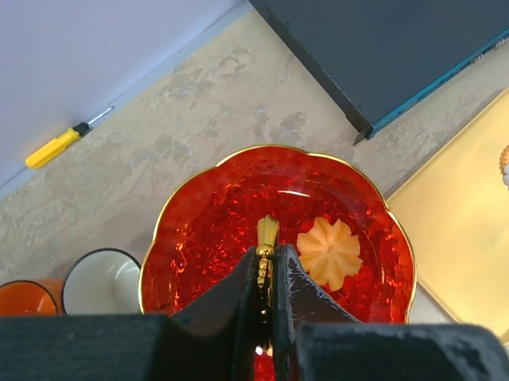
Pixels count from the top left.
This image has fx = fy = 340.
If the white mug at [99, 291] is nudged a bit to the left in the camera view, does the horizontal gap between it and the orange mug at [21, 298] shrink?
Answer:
yes
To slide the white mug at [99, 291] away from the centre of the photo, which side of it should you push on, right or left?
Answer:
right
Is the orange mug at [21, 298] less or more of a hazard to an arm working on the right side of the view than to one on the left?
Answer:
less
